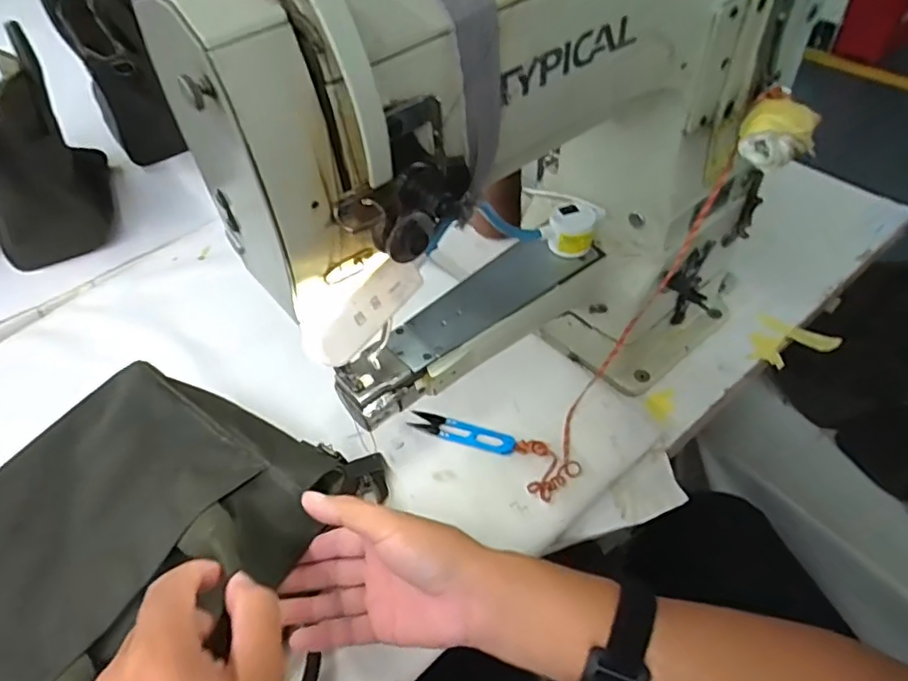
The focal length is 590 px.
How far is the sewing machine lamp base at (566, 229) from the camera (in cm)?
48.0
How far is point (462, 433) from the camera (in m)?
0.534
